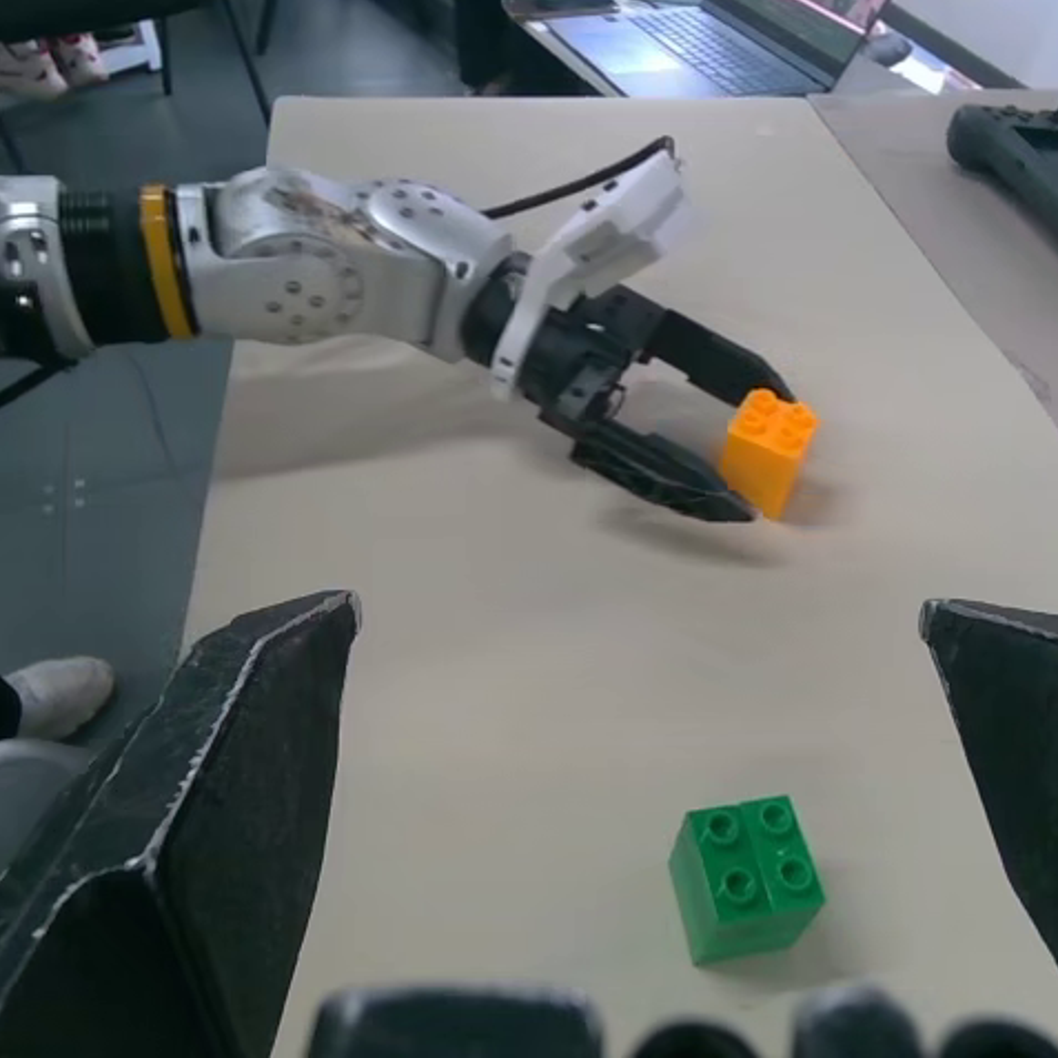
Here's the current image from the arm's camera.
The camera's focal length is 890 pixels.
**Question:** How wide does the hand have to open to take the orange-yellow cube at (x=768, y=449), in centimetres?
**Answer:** It measures about 3.2 centimetres.

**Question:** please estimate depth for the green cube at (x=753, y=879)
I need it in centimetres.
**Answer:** Its depth is about 22.9 centimetres.

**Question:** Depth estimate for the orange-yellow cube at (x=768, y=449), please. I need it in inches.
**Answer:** 13.7 inches, roughly.

